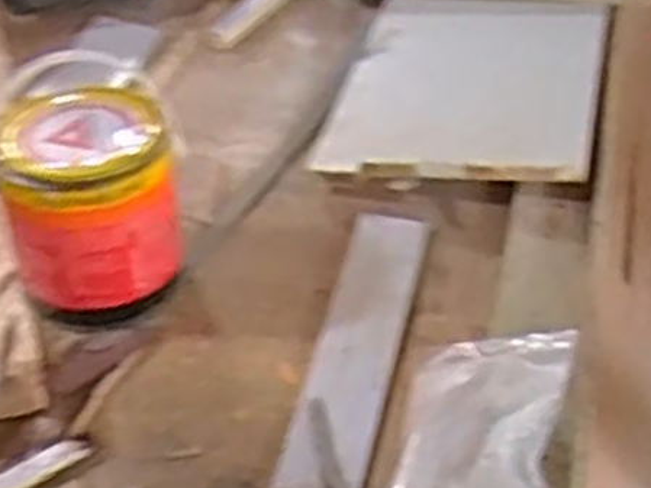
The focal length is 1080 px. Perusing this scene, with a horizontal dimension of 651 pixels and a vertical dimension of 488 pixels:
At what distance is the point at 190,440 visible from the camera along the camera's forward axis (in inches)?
35.38

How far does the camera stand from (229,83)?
4.141 ft

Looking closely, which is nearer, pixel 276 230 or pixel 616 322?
pixel 616 322

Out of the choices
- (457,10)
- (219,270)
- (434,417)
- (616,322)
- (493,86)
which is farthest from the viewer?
(457,10)

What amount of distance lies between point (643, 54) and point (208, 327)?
22.11 inches

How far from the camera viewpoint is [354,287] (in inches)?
39.11

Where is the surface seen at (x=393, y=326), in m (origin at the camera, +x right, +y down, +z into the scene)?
(0.060, 0.072, 0.945)

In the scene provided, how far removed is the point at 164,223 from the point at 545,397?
363 mm

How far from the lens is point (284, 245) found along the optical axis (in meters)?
1.052

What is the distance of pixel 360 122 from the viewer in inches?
45.64

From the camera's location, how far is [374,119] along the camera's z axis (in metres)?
1.156

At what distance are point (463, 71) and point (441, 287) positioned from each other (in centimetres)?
30.5

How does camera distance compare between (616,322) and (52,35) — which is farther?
(52,35)

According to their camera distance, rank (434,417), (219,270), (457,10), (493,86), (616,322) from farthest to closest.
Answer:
(457,10) → (493,86) → (219,270) → (616,322) → (434,417)

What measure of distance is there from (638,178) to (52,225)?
0.575m

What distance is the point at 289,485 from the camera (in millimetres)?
843

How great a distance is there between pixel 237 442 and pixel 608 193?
0.421 metres

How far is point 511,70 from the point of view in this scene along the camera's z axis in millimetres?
1190

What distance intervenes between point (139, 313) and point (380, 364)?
0.237m

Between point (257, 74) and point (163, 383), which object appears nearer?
point (163, 383)

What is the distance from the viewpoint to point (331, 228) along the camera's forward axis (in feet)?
3.500

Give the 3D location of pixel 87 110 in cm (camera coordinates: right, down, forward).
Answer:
(-20.0, -11.3, 92.7)

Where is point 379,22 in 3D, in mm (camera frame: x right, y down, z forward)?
(64, -263, 1278)
